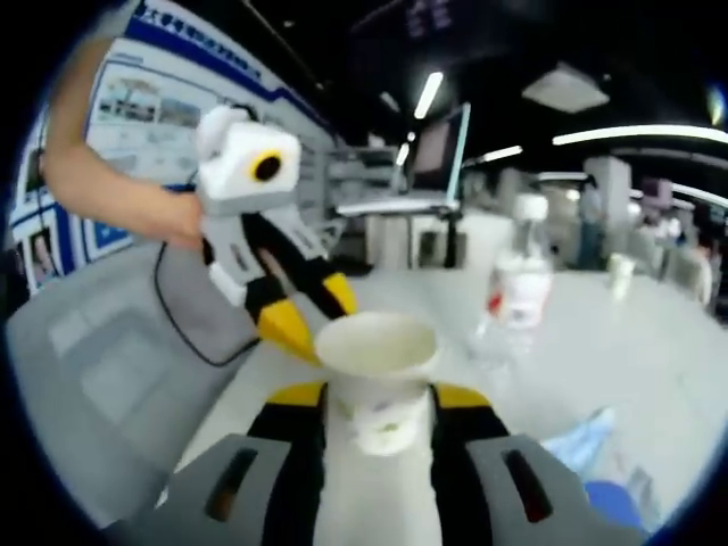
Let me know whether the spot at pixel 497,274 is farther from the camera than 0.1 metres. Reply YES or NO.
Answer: YES
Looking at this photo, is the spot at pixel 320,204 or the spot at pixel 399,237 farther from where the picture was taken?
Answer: the spot at pixel 320,204
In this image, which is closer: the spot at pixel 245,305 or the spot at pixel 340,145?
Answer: the spot at pixel 245,305
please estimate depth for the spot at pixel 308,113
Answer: approx. 3.12 metres
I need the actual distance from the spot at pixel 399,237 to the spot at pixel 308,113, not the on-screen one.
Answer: approx. 3.02 metres
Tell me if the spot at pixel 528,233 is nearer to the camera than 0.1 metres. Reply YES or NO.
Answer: NO
